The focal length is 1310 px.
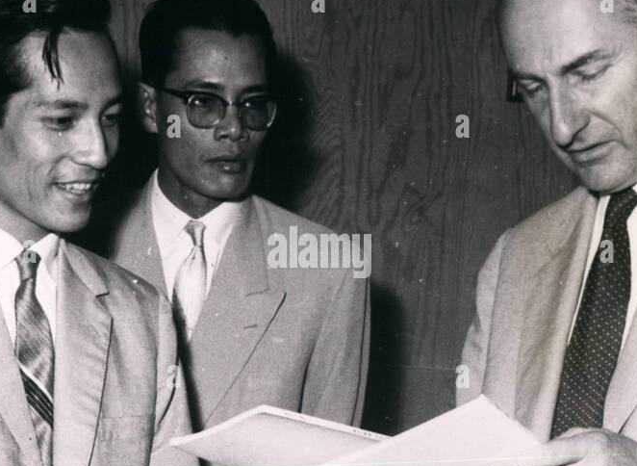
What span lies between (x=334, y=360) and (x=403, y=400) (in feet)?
0.41

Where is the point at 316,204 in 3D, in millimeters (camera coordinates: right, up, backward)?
(-4, 43, -2010)

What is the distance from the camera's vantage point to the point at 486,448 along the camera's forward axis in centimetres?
165

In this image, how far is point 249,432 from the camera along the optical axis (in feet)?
5.53

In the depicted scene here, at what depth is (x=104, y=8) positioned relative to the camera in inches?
77.3

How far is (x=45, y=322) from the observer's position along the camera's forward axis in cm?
187

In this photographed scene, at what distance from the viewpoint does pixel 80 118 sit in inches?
74.0

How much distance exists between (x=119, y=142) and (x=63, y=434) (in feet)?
1.42

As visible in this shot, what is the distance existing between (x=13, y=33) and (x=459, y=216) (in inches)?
28.1

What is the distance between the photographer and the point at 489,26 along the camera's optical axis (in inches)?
79.8

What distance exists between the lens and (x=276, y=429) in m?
1.68

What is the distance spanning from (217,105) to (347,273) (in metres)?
0.32

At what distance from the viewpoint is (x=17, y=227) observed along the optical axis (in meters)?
1.88

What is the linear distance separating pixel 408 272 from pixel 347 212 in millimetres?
132

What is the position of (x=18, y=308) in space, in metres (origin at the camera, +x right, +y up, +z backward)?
(-0.43, -0.11, -1.86)

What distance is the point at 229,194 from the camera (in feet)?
6.46

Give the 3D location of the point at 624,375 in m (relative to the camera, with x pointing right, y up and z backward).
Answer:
(0.43, -0.20, -1.84)

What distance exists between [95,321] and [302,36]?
54cm
